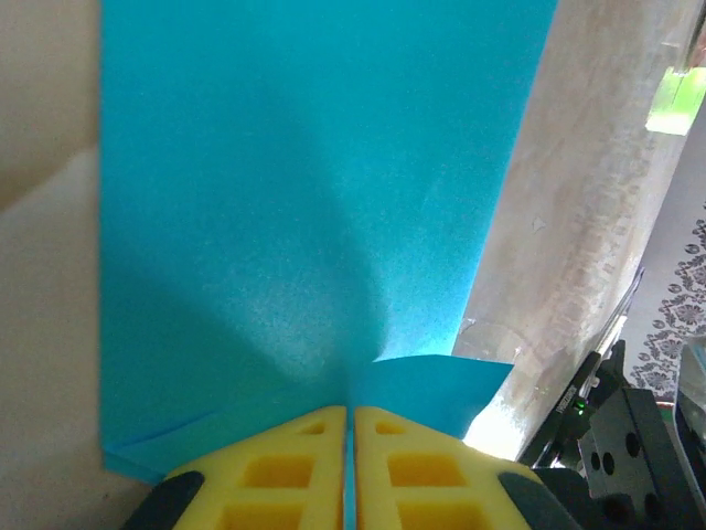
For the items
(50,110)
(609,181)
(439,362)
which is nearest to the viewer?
(50,110)

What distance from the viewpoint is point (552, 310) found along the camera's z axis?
0.771 ft

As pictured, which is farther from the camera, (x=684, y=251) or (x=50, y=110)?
(x=684, y=251)

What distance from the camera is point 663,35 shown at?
0.701ft

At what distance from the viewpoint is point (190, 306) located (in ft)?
0.199

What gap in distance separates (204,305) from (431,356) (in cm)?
7.6

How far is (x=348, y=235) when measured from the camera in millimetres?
82

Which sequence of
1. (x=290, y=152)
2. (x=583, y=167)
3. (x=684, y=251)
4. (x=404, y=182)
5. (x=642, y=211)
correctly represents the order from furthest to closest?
(x=684, y=251) → (x=642, y=211) → (x=583, y=167) → (x=404, y=182) → (x=290, y=152)

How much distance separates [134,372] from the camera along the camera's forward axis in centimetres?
5.7

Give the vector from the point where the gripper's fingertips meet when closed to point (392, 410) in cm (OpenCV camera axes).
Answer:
(1.1, 0.2, 1.9)

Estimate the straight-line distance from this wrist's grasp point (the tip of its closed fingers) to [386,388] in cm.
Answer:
1.8

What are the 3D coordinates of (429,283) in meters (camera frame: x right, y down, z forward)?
(0.022, 0.004, 0.112)

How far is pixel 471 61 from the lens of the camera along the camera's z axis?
0.093 m

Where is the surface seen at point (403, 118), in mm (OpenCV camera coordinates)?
(11, -29, 83)

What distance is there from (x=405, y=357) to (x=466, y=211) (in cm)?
4.1

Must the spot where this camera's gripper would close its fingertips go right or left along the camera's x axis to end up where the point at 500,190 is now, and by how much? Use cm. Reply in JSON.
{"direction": "right", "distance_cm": 4.4}

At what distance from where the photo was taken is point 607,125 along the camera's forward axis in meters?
0.190

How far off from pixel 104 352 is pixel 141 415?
0.013 metres

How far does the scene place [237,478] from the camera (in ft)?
0.210

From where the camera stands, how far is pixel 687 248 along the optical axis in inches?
21.78

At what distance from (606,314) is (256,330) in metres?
0.479

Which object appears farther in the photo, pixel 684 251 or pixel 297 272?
pixel 684 251

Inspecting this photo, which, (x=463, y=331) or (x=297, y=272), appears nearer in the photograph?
(x=297, y=272)

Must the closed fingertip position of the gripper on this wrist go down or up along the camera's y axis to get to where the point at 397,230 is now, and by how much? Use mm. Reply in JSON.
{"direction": "up", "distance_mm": 42}

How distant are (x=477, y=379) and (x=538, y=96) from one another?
8.4cm

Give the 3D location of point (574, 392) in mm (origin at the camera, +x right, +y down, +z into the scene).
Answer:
(223, 121, 421)
